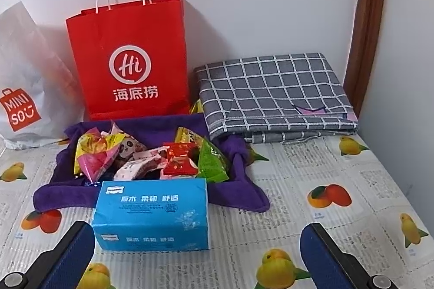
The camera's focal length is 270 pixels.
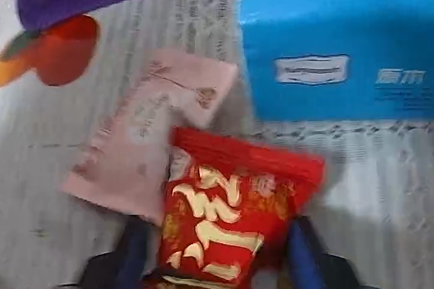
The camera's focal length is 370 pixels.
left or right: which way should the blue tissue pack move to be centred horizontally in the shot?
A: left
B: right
A: left
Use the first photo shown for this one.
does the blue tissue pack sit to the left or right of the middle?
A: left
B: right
A: left
